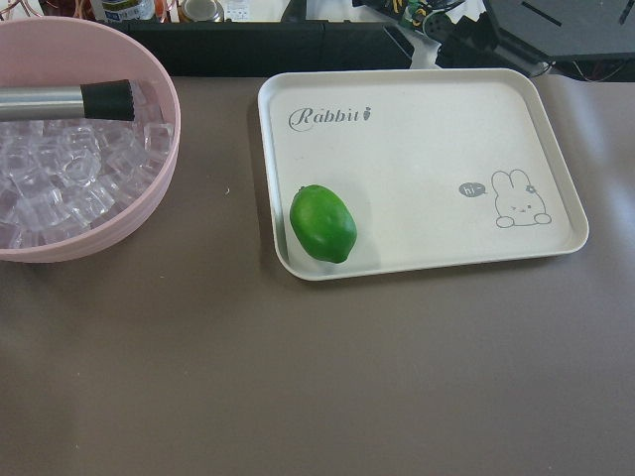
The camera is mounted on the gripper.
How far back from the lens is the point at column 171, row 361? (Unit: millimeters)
363
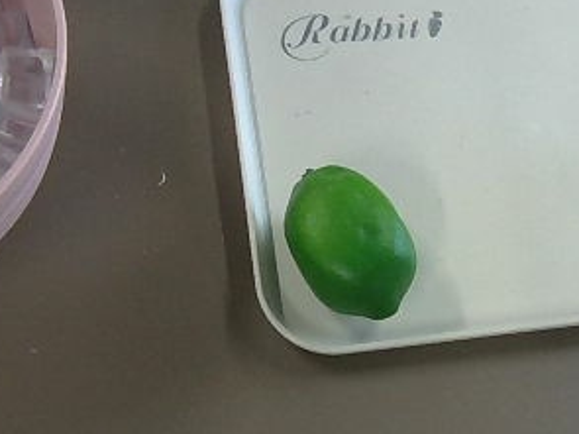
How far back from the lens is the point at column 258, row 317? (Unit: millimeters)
408
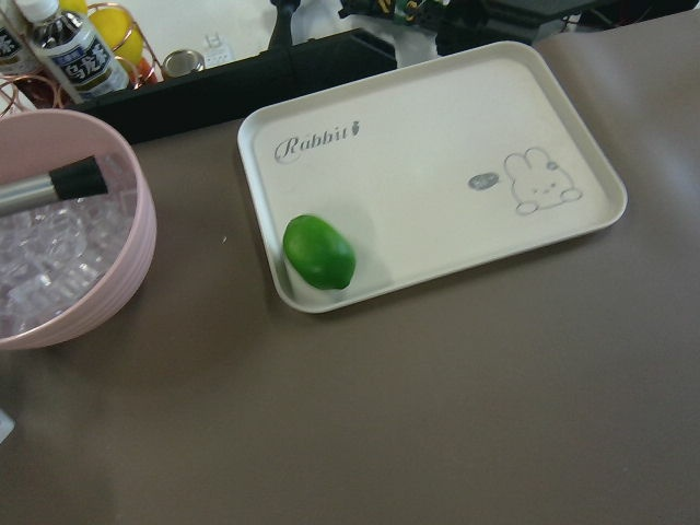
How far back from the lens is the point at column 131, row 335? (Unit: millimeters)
422
